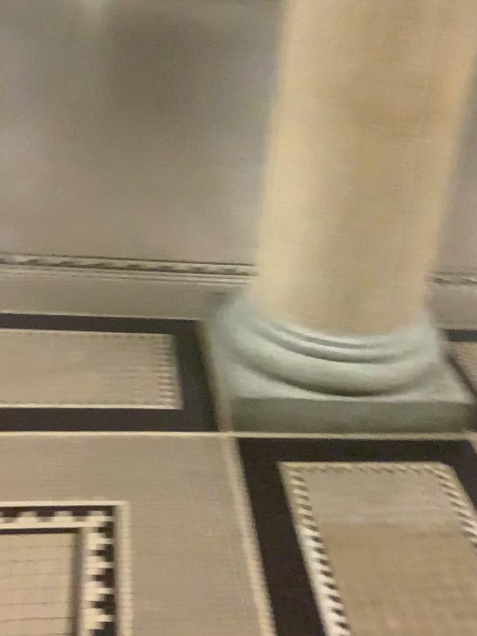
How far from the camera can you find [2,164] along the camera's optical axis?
180 inches

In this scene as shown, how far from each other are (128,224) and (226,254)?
51 centimetres

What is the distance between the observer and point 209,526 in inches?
87.0

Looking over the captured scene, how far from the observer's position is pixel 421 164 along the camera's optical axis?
240 centimetres

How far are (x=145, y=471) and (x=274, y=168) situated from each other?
2.92ft

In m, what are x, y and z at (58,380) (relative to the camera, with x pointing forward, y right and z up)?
(2.74, -0.53, -0.18)

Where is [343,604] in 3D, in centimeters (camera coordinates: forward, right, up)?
(201, 23, -63)

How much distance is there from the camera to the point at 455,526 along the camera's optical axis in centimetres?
230

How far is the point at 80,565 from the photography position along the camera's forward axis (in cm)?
203

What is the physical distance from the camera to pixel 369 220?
96.6 inches

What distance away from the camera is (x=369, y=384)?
2608 mm

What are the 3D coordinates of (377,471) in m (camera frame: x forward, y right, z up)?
(2.49, 0.38, -0.42)

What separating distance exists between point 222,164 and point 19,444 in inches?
105

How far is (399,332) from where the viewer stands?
2625 mm

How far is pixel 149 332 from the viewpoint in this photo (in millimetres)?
3089
